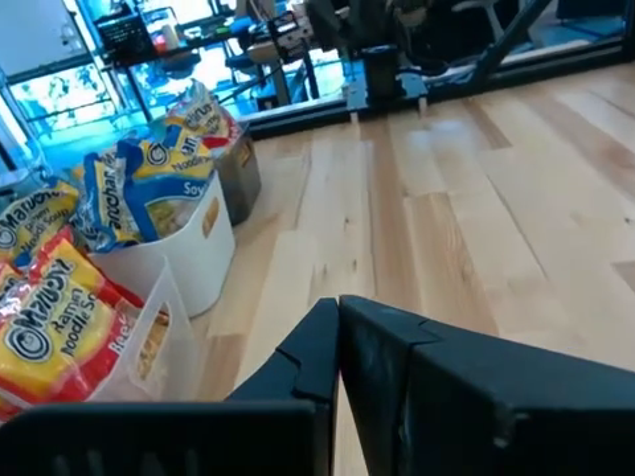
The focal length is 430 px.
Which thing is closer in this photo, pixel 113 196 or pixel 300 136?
pixel 113 196

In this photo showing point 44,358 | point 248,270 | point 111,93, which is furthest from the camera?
point 111,93

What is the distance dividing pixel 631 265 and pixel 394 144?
0.340 m

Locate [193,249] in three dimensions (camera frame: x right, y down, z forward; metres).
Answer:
(-0.101, 0.009, 0.342)

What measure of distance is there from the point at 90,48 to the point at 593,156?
3522 millimetres

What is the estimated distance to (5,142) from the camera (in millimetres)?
3163

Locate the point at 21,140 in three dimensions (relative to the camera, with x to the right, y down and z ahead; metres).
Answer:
(-2.343, -0.770, 3.256)

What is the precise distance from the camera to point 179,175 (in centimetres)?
34.2

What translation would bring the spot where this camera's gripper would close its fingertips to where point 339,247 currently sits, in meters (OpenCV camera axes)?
(0.015, -0.011, 0.294)

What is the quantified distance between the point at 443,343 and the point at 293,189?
1.588 feet

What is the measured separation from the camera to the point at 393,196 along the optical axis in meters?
0.463

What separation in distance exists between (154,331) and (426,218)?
26.5cm

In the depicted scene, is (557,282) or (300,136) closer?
(557,282)

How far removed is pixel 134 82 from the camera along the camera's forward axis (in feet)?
10.447

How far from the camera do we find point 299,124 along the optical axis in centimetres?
73.2

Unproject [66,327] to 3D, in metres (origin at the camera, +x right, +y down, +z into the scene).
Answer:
(-0.147, 0.052, 0.242)

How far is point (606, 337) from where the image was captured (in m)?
0.256

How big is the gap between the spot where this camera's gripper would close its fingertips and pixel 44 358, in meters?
0.186

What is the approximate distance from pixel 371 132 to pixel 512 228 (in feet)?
1.082

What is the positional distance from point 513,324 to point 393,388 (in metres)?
0.246

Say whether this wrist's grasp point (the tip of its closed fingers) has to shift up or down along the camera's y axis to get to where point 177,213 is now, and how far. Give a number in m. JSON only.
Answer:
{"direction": "up", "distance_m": 0.040}

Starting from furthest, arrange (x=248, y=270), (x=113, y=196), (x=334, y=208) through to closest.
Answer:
(x=334, y=208) > (x=248, y=270) > (x=113, y=196)

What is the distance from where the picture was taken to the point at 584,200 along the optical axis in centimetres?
37.7

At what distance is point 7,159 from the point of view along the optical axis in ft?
10.105

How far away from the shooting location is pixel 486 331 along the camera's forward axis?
0.280m

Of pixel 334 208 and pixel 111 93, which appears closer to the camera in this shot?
pixel 334 208

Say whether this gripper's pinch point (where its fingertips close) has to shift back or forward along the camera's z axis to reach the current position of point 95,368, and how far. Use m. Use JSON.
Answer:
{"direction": "forward", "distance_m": 0.129}
